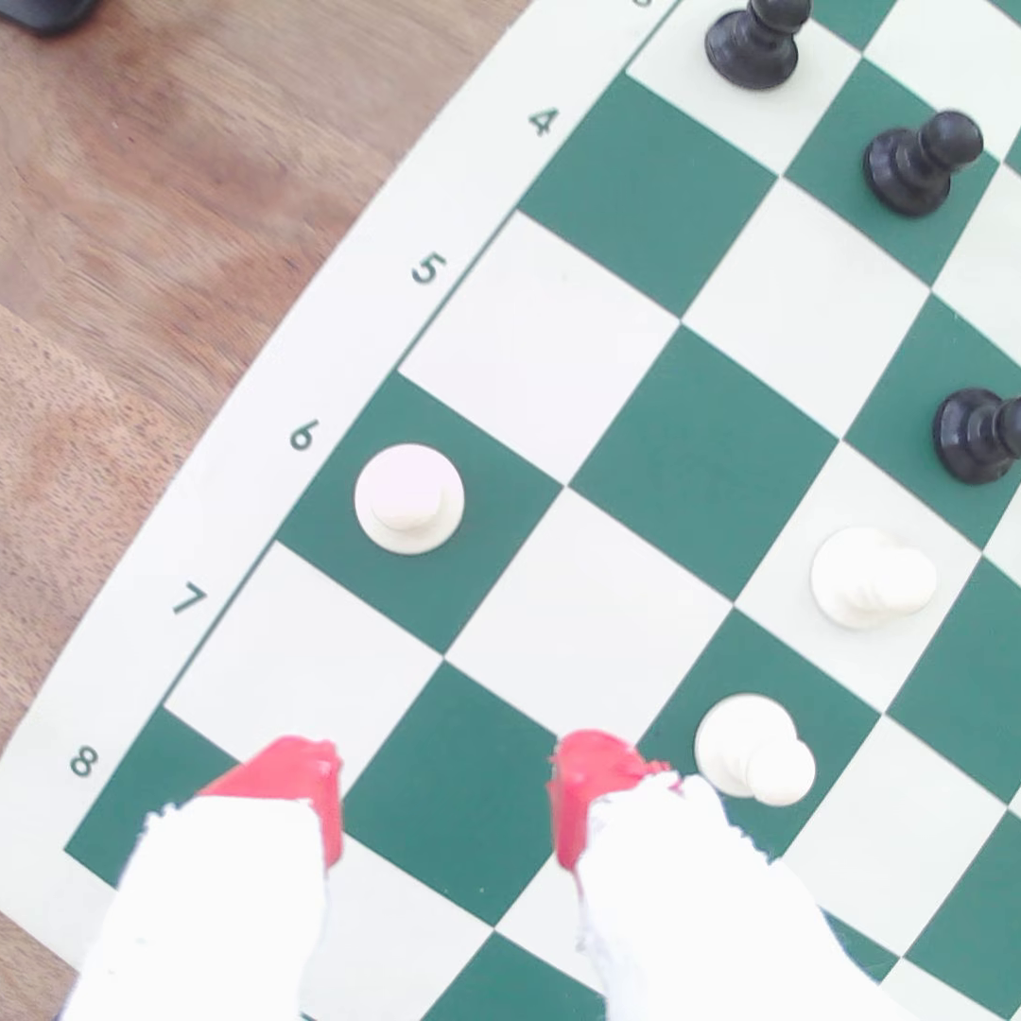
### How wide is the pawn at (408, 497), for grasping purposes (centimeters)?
1.9 centimeters.

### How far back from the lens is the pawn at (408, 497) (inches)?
7.8 inches.

